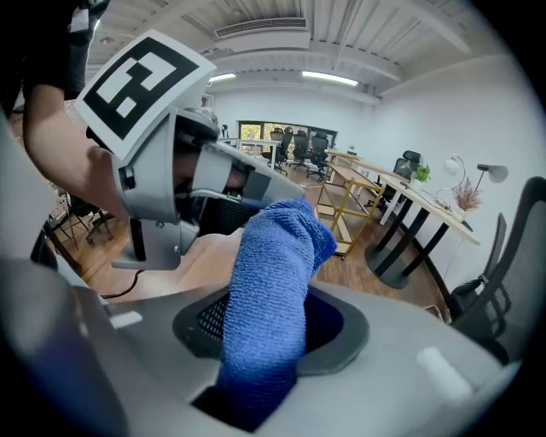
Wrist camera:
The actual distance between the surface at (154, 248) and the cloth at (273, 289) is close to 4 inches.
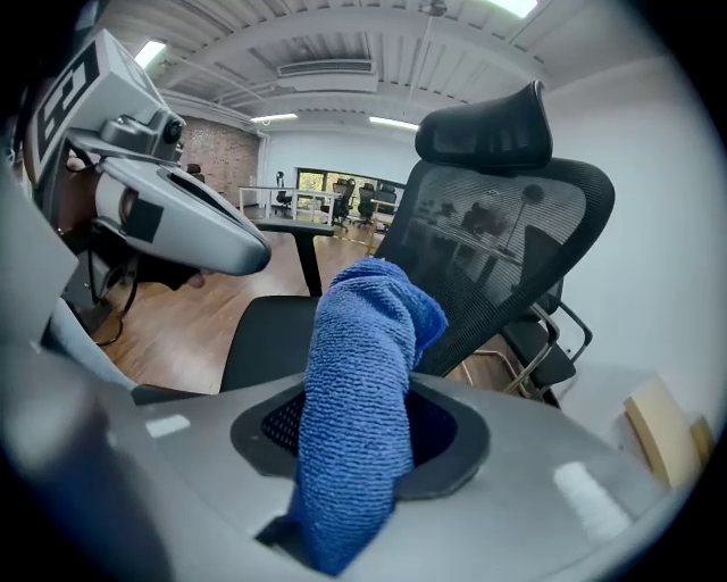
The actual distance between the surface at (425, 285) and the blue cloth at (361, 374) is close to 13 inches.
